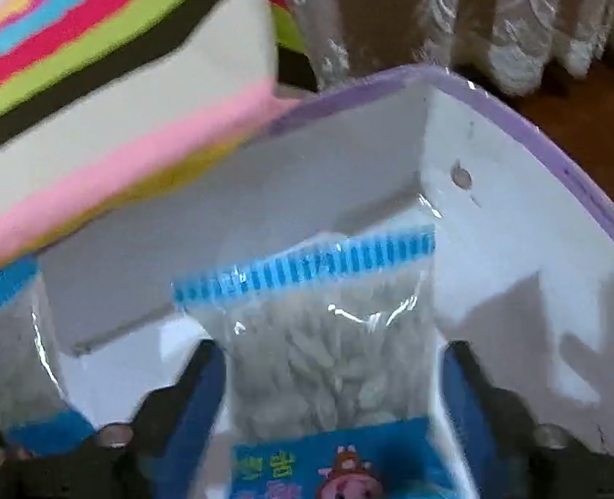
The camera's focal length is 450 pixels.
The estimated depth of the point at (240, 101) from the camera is 0.18 m.
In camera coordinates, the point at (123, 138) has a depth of 0.18 m.
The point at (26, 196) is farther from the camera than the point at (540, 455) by 0.11 m.
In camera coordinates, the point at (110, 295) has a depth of 0.25 m.
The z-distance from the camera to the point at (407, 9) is 0.65 m.
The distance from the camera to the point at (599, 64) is 0.96 m.
